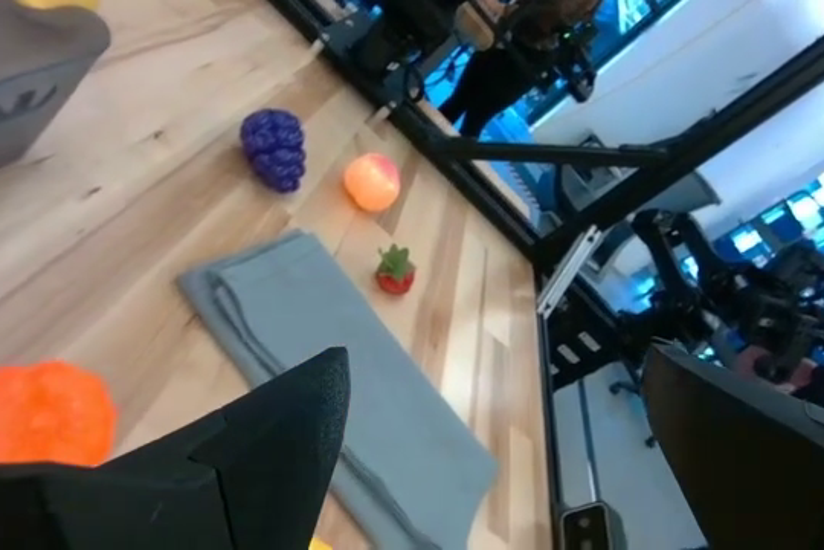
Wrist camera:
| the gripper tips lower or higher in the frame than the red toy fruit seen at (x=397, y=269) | Lower. |
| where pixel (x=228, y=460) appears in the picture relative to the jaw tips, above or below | Below. |
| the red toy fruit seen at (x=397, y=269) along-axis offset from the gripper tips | 29.6 cm. |
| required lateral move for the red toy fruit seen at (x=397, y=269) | Left. |
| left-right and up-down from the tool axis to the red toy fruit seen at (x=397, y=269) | 5.3 cm to the left / 7.8 cm down. |
